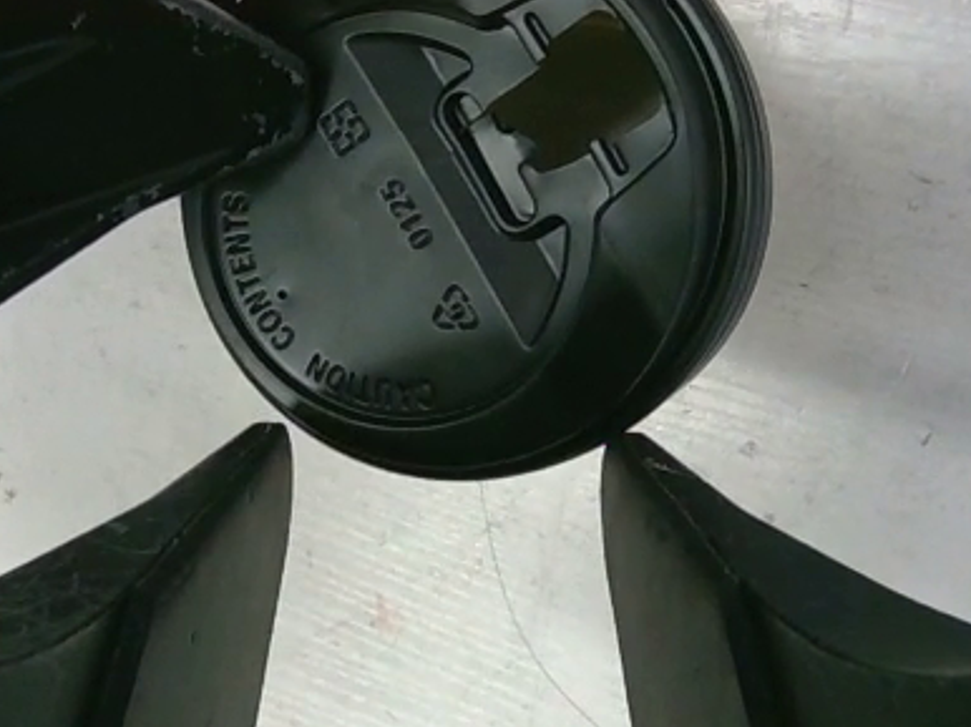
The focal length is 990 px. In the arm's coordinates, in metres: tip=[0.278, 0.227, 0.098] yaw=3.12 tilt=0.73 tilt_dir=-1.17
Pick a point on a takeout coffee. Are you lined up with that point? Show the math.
Takeout coffee: at (466, 207)
Spot straight below the gripper: (440, 453)
Gap right in the image: about 0.005 m
Gap up in the image: about 0.037 m
Image right, in the arm's axes = (cos(yaw), sin(yaw)) = (cos(3.12), sin(3.12)) = (-1.000, 0.022)
Image up, in the arm's axes = (-sin(yaw), cos(yaw)) = (-0.022, -1.000)
Move = gap right * image right + gap up * image up = 0.005 * (-1.000, 0.022) + 0.037 * (-0.022, -1.000) = (-0.006, -0.037) m
New position = tip + move = (0.278, 0.227) + (-0.006, -0.037) = (0.272, 0.190) m
Length of the move = sqrt((-0.006)^2 + (-0.037)^2) = 0.037 m
Lined up (within 0.02 m)? 0.037 >= 0.02, so no
